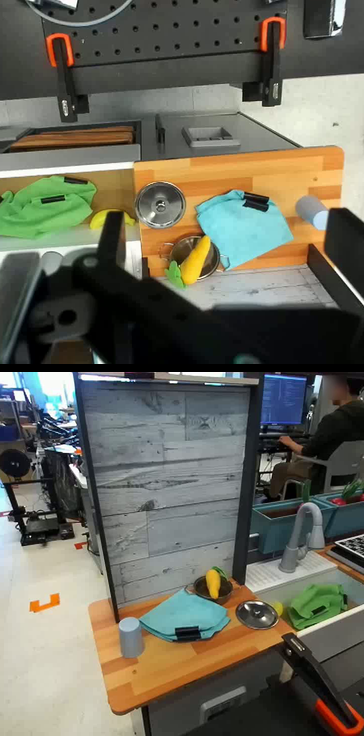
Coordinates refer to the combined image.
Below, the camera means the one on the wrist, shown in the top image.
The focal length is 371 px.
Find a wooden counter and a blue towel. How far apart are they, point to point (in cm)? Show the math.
Wooden counter: at (286, 170), depth: about 72.0 cm
Blue towel: at (245, 227), depth: about 73.0 cm
Offset in the image plane: about 13.7 cm
Depth offset = 73.0 - 72.0 = 1.0 cm
Distance = sqrt(offset in the image plane^2 + depth offset^2) = sqrt(13.7^2 + 1.0^2) = 13.7 cm
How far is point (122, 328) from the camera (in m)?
0.095
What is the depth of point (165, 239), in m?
0.763
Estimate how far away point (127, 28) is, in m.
0.660
